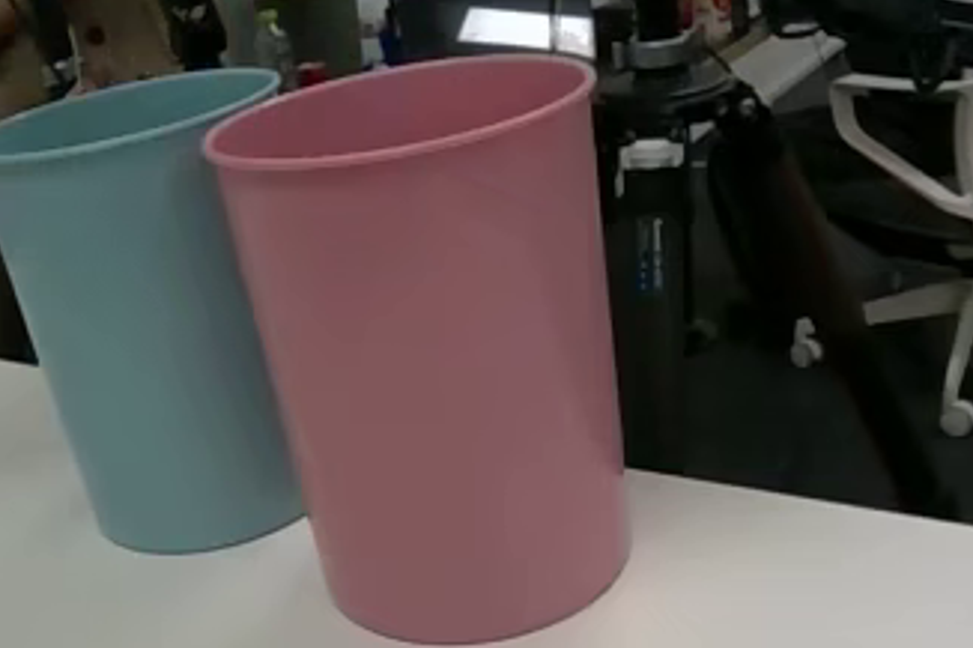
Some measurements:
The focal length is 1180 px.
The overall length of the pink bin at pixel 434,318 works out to 261 mm.
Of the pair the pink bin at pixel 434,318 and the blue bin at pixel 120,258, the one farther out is the blue bin.
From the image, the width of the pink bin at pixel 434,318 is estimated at 142 mm.
